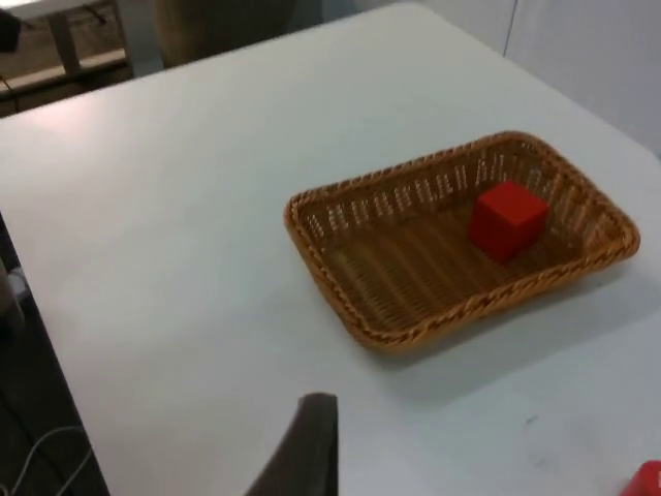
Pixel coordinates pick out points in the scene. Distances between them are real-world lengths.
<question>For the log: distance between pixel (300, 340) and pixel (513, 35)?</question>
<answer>The distance is about 57.3 centimetres.</answer>
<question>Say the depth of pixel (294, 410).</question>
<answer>Around 51.7 centimetres.</answer>
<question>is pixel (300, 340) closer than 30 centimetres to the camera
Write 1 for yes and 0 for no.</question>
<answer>0</answer>
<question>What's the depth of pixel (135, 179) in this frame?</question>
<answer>Maybe 71.2 centimetres.</answer>
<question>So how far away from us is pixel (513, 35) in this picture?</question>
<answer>88.1 centimetres or so.</answer>
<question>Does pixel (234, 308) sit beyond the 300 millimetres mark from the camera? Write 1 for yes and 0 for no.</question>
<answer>1</answer>
